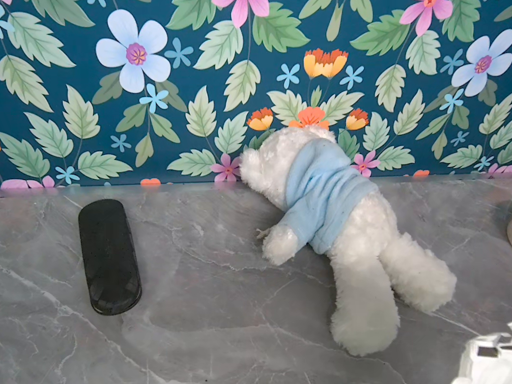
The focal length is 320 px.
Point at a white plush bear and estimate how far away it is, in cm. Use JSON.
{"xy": [379, 260], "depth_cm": 41.6}
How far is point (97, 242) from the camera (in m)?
0.41
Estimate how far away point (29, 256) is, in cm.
42.3
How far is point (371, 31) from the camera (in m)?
0.42
